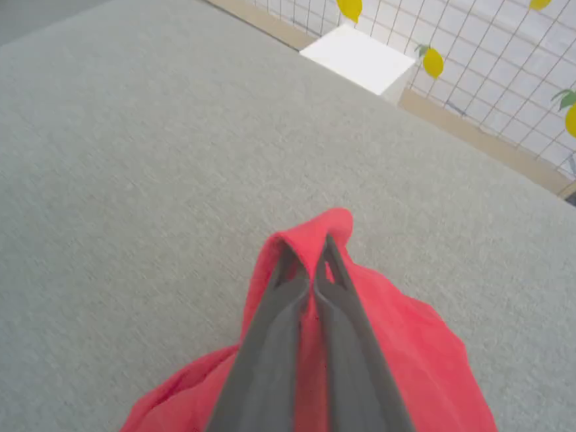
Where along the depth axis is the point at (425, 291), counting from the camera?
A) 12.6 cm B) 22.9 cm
B
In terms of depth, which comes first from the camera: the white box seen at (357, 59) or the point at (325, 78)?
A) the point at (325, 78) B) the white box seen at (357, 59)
A
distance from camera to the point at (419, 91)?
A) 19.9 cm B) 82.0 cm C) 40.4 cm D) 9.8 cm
B
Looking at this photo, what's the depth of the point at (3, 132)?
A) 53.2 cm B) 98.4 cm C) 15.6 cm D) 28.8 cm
D
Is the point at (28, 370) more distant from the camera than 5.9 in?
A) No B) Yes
B
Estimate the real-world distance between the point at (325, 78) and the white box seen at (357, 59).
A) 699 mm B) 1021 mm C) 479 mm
C
